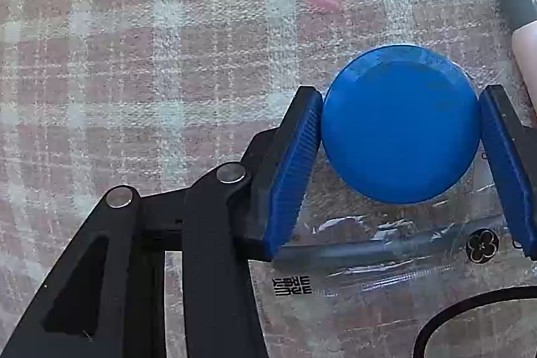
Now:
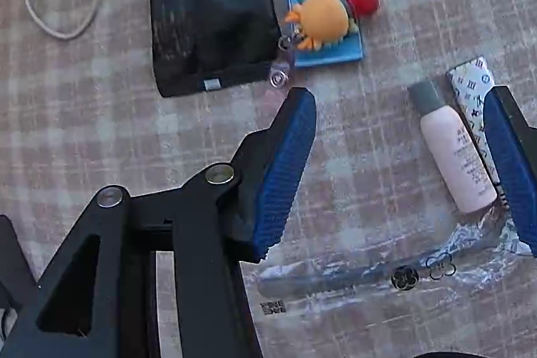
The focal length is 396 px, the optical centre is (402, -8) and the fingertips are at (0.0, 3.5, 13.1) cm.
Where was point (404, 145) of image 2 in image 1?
[487, 69]
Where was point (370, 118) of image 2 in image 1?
[449, 29]
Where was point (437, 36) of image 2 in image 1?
out of view
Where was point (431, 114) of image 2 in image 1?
[526, 27]
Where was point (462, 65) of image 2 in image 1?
out of view
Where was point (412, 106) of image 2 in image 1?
[501, 19]
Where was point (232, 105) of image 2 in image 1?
out of view
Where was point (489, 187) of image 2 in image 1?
out of view
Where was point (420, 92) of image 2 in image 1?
out of view
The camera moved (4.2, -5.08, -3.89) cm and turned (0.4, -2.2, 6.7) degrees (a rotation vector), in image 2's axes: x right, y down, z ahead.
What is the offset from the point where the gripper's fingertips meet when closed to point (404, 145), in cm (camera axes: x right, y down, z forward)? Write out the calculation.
Same point in image 1: (487, 69)
Lens distortion: small
With the camera's turn undone = (487, 69) rotated by (-0.4, 2.2, -6.7) degrees = (512, 61)
Parallax in x = 512 − 404 = 108 px
Pixels from centre = 512 − 402 = 110 px
Depth = (focal length × move right − pixels from centre × move ahead) / parallax = (396 × 4.2 − 110 × (-3.89)) / 108 = (1663.2 − (-427.9)) / 108 = 2091.1 / 108 = 19.4 cm
Right of the camera ≈ 0.1 cm
Down from the camera ≈ 7.9 cm
Offset = (right, down, depth) − fingertips = (0.1, 7.9, 19.4) − (0.0, 3.5, 13.1) = (0.1, 4.4, 6.3) cm
Between the fingers? no
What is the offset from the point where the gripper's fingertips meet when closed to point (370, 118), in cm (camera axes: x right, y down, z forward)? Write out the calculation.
Same point in image 1: (449, 29)
Lens distortion: small
With the camera's turn undone = (449, 29) rotated by (-0.4, 2.2, -6.7) degrees = (469, 25)
Parallax in x = 469 − 370 = 99 px
Pixels from centre = 469 − 402 = 67 px
Depth = (focal length × move right − pixels from centre × move ahead) / parallax = (396 × 4.2 − 67 × (-3.89)) / 99 = (1663.2 − (-260.63)) / 99 = 1923.83 / 99 = 19.4 cm
Right of the camera ≈ -1.6 cm
Down from the camera ≈ 6.4 cm
Offset = (right, down, depth) − fingertips = (-1.6, 6.4, 19.4) − (0.0, 3.5, 13.1) = (-1.6, 2.9, 6.3) cm
Between the fingers? no
